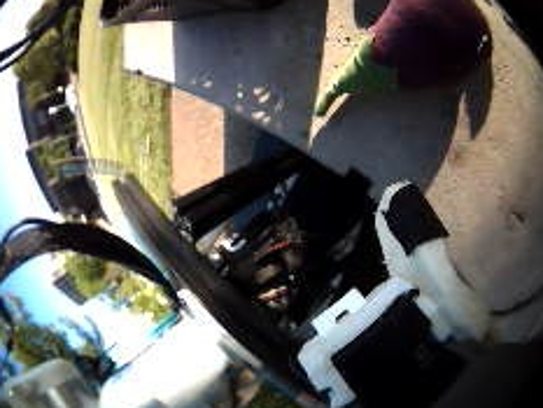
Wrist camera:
farther from camera (pixel (x=168, y=243) vs pixel (x=171, y=183)) - Pixel (x=171, y=183)
greater camera distance (pixel (x=269, y=57), pixel (x=229, y=341)) - Pixel (x=269, y=57)
which nearer pixel (x=175, y=61) or pixel (x=143, y=96) - Pixel (x=175, y=61)
lens-to-pixel (x=313, y=64) distance - 7 in
